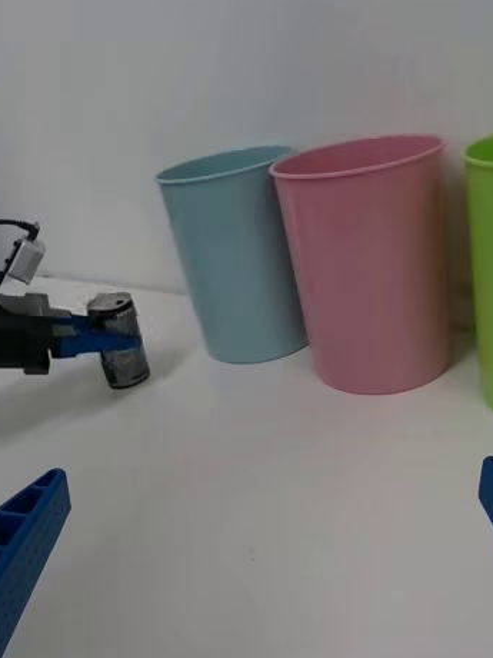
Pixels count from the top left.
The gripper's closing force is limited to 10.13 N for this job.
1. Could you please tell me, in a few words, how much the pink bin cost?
Can't tell from the photo.
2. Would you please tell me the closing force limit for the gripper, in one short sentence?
The closing force limit is 10.13 N.
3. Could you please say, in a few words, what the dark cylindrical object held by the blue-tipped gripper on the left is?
A dark drink can.
4. Which object lies further away from the lens, the can at [125, 369] or the spot at [375, 402]?
can at [125, 369]
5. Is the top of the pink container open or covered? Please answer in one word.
Open
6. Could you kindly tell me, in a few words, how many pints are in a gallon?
Eight pints.
